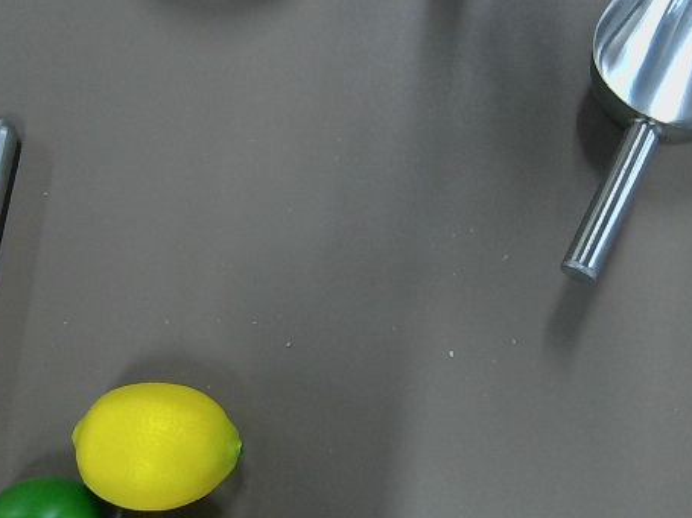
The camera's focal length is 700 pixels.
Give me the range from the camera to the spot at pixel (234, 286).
Depth: 43.6 cm.
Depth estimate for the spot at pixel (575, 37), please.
I'd estimate 43.2 cm.
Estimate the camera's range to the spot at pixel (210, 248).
Close to 44.2 cm.
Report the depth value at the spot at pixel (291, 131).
Looks like 44.7 cm.
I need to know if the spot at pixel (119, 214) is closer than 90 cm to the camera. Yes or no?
Yes
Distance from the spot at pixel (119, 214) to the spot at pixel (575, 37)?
roughly 31.0 cm
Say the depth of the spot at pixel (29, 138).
The camera is 46.9 cm from the spot at pixel (29, 138).
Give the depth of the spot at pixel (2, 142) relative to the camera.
45.2 cm, roughly.
